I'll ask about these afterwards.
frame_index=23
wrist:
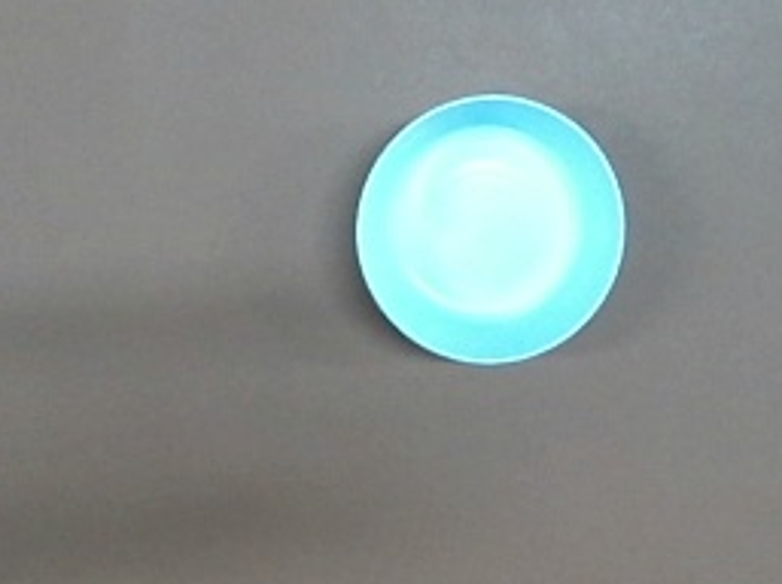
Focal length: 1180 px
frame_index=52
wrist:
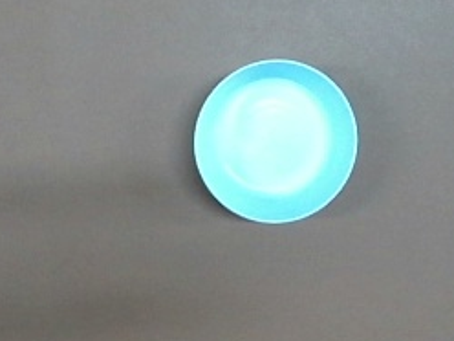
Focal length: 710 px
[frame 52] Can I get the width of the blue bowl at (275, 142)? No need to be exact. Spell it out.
One hundred twenty-six millimetres.
